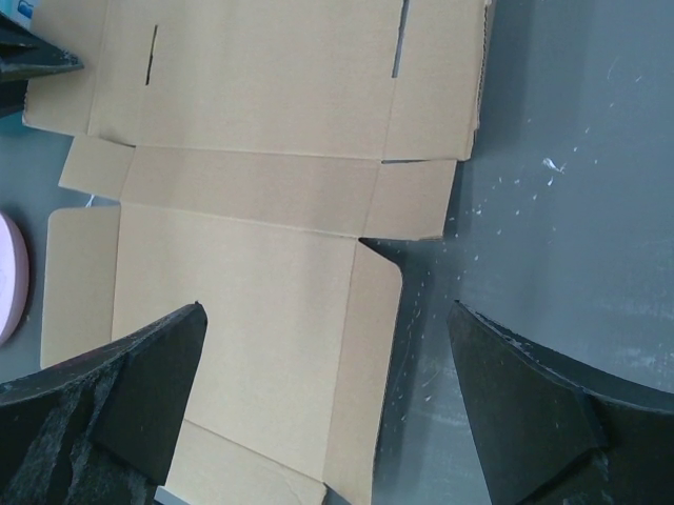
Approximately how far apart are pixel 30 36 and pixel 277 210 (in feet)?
0.938

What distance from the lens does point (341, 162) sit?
0.313 m

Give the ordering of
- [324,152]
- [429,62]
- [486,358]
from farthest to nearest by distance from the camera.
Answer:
1. [324,152]
2. [429,62]
3. [486,358]

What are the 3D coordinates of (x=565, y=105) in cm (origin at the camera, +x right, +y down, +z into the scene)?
(13.5, -8.9, 24.1)

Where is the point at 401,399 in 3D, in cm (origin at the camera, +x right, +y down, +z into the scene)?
(4.4, 9.6, 27.7)

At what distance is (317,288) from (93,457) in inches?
9.32

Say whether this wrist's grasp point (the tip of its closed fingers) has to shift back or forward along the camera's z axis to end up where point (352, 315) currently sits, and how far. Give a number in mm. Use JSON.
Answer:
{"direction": "forward", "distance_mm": 148}

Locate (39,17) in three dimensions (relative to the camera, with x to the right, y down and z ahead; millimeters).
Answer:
(-316, -254, 435)

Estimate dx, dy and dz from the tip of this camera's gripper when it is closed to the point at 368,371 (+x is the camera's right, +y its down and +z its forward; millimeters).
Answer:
(25, 60, 136)

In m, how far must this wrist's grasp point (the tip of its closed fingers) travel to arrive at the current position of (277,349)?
0.191

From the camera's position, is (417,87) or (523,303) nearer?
(523,303)

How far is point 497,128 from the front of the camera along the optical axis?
0.851 ft

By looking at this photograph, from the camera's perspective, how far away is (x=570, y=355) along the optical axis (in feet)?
0.759

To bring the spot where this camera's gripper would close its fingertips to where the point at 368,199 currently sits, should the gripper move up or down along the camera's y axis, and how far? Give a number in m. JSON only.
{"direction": "up", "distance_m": 0.061}

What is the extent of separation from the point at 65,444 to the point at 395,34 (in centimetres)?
31.2

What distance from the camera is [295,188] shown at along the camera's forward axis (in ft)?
1.089

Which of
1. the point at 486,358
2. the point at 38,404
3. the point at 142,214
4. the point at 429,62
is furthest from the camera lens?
the point at 142,214

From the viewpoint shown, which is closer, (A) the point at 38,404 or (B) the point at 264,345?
(A) the point at 38,404

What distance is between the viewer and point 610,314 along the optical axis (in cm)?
22.3

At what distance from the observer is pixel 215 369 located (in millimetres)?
354

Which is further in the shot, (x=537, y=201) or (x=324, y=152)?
(x=324, y=152)

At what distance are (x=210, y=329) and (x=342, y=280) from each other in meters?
0.138

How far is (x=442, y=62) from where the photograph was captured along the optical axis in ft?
0.918

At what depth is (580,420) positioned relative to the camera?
0.236 ft

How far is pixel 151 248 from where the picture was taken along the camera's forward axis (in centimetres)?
38.0

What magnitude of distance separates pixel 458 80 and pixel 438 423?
22.6cm

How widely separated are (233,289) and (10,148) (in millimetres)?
464
